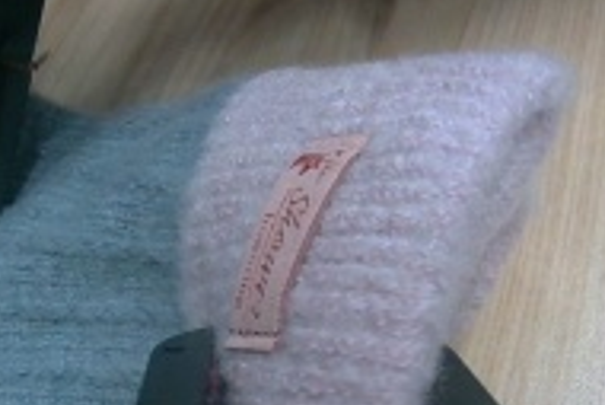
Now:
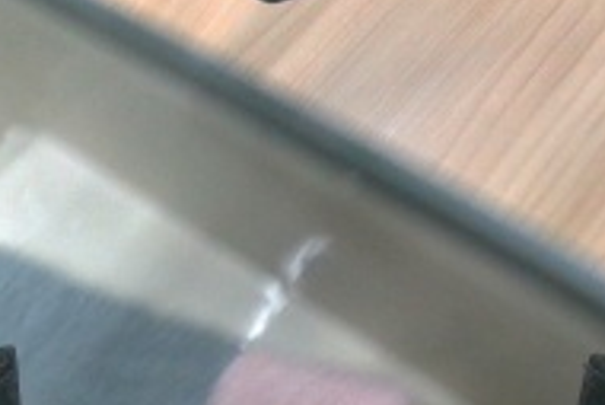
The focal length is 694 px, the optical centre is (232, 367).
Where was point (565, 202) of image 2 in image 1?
out of view
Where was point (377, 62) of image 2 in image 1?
out of view
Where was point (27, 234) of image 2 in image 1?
out of view
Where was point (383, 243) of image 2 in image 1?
out of view
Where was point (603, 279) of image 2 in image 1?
out of view
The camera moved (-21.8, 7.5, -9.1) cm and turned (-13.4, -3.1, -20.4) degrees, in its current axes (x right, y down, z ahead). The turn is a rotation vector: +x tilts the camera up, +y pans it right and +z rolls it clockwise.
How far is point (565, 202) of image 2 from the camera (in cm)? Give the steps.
Match in image 1: out of view, so can't triangulate
Depth: about 23.0 cm
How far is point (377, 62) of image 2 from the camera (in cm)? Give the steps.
Match in image 1: out of view, so can't triangulate
Depth: about 26.0 cm
